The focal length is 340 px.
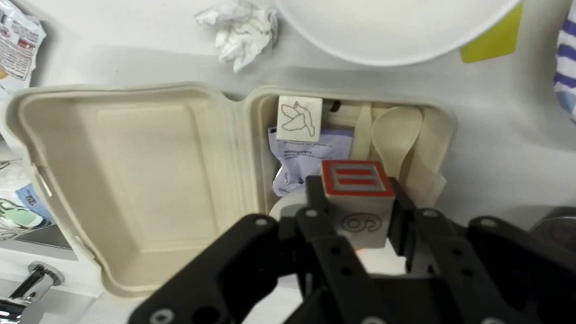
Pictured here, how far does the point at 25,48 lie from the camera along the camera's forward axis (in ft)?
0.893

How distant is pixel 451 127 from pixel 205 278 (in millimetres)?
192

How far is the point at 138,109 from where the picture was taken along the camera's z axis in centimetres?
27.2

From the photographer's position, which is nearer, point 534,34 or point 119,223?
point 534,34

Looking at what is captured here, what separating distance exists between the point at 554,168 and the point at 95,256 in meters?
0.398

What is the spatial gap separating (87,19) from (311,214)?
0.808ft

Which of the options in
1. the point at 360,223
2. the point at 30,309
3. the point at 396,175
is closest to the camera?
the point at 360,223

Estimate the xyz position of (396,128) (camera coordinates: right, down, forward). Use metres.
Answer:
(0.080, -0.025, 0.252)

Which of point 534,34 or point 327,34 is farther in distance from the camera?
point 534,34

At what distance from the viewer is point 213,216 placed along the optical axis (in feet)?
1.165

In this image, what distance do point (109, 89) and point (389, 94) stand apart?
7.77 inches

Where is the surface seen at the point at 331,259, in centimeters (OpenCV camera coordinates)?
(1.2, 2.7, 9.3)

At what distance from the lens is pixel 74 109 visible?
0.862 feet

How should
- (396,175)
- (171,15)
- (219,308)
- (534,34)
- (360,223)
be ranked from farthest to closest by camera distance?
(396,175), (171,15), (534,34), (360,223), (219,308)

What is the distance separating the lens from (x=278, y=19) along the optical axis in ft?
0.755

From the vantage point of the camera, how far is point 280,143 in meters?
0.263

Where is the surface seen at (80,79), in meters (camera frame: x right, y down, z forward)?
(-0.177, -0.071, 0.290)

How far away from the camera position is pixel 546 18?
20.0 centimetres

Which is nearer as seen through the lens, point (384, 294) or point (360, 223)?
point (384, 294)

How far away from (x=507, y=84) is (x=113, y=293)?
39.2 cm

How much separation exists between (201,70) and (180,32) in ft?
0.101

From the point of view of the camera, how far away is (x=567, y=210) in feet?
0.898

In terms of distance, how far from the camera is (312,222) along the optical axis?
12.1 centimetres
